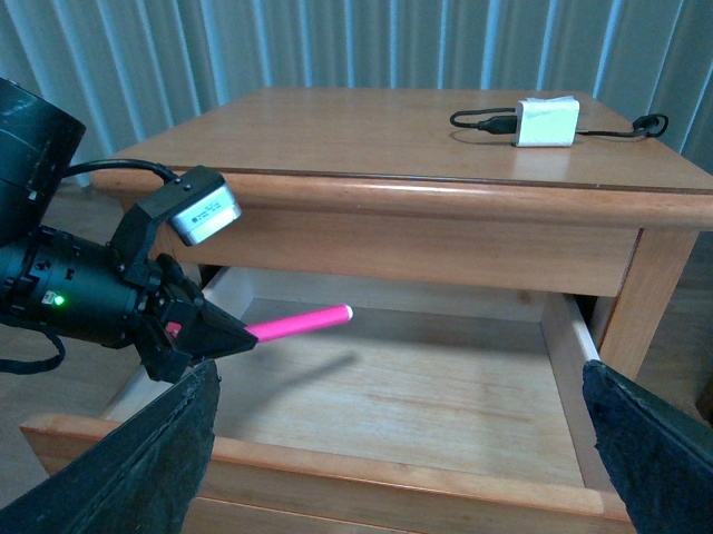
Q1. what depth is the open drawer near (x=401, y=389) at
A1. About 41.0cm.

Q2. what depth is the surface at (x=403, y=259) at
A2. About 35.5cm.

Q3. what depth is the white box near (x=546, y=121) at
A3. About 36.7cm.

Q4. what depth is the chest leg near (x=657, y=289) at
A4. About 33.4cm.

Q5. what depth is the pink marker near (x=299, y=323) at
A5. About 35.1cm.

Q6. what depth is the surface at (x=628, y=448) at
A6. About 8.4cm.

